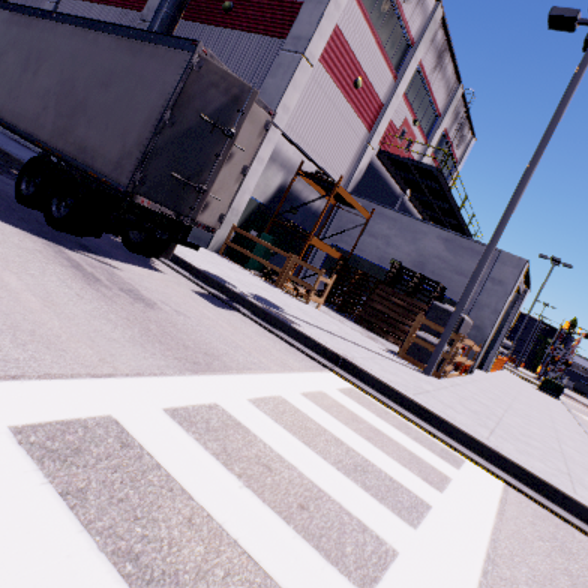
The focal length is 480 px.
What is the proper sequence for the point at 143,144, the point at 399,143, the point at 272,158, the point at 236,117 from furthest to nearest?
the point at 399,143 → the point at 272,158 → the point at 236,117 → the point at 143,144

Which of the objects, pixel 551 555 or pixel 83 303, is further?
pixel 551 555

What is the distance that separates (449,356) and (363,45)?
12.8 meters

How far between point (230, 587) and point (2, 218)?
6.72 m

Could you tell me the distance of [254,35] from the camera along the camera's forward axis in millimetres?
16683

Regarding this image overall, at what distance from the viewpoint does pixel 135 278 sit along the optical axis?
25.9 ft

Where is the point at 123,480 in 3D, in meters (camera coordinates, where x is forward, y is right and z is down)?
(2.88, -1.00, 1.07)

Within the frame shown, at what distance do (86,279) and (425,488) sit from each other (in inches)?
187

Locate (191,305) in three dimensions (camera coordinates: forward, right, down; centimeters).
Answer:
(813, -176, 16)

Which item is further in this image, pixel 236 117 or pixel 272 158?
pixel 272 158

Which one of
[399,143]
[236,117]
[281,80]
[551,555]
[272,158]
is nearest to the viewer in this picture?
[551,555]

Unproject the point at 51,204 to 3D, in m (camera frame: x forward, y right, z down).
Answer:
(8.33, -4.52, -1.66)

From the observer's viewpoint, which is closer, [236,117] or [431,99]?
[236,117]

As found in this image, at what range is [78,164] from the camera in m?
8.10

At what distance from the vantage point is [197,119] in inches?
302

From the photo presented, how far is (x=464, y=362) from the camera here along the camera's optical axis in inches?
663

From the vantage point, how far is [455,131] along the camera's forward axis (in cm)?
3222

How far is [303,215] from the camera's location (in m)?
21.1

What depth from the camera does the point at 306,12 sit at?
15614 mm

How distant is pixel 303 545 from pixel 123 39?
8557 millimetres

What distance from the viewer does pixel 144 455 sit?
324cm

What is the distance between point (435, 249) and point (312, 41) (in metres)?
10.2

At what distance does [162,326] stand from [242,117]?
4.07 meters
